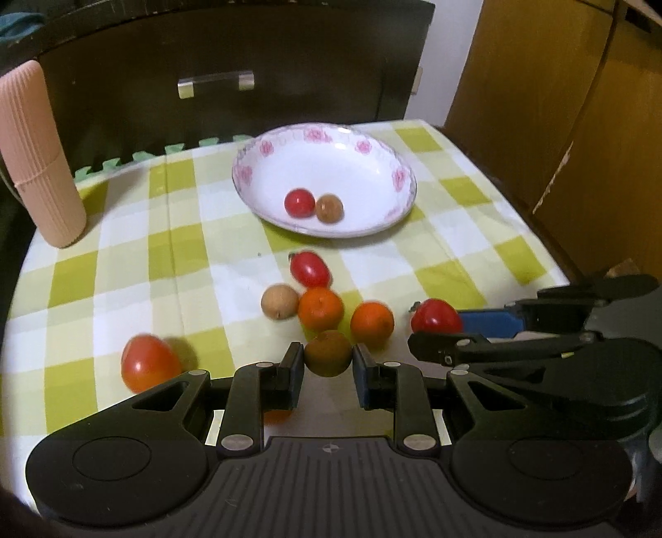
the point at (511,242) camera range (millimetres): 313
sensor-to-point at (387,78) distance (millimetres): 360
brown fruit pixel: (328,353)
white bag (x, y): No white bag in this image
